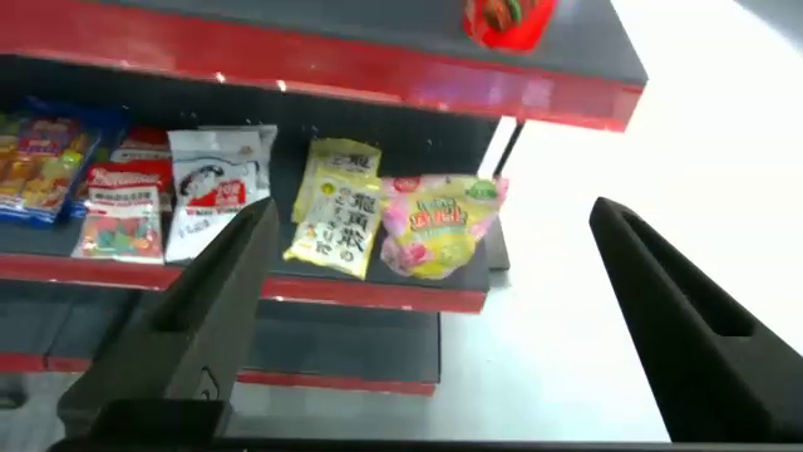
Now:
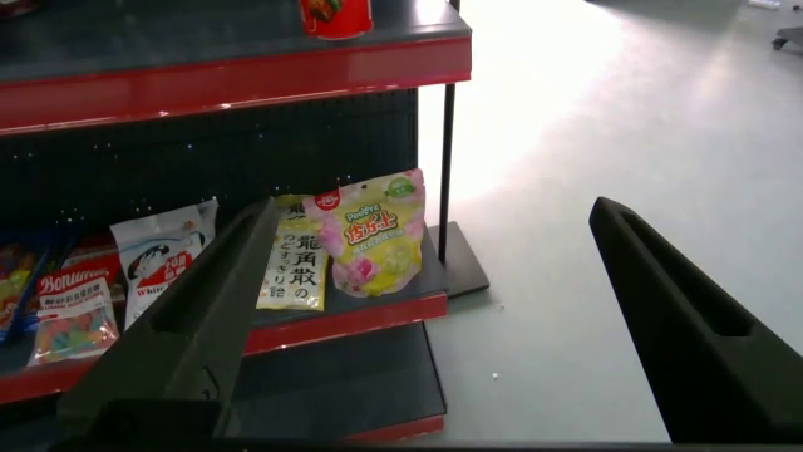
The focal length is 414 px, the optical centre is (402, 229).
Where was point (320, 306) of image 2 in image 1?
[362, 275]
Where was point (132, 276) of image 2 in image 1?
[183, 192]
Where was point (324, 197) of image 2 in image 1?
[403, 180]
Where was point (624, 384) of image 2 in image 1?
[606, 398]
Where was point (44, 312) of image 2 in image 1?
[93, 205]
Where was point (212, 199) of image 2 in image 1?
[272, 125]
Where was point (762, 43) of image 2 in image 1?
out of view
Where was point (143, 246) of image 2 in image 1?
[198, 162]
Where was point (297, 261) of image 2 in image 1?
[349, 221]
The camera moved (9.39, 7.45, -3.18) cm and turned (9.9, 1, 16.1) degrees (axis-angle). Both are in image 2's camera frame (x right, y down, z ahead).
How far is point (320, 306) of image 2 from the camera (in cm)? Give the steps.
Match in image 1: (362, 275)
Lens distortion: small
With the camera's turn undone = (362, 275) rotated by (-9.9, -1, -16.1) degrees = (378, 360)
Shift in x = 378 − 320 = 58 px
Pixels from centre = 378 − 402 = -24 px
Depth = (focal length × move right − pixels from centre × move ahead) ÷ shift = (414 × 9.39 − (-24) × (-3.18)) ÷ 58 = (3887.46 − 76.32) ÷ 58 = 3811.14 ÷ 58 = 65.7 cm
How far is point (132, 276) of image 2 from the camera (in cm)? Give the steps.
Match in image 1: (183, 192)
Lens distortion: small
With the camera's turn undone = (183, 192) rotated by (-9.9, -1, -16.1) degrees = (179, 327)
Shift in y = 327 − 276 = 51 px
Pixels from centre = 327 − 229 = 98 px
Depth = (focal length × move down − pixels from centre × move ahead) ÷ shift = (414 × 7.45 − 98 × (-3.18)) ÷ 51 = (3084.3 − (-311.64)) ÷ 51 = 3395.94 ÷ 51 = 66.6 cm
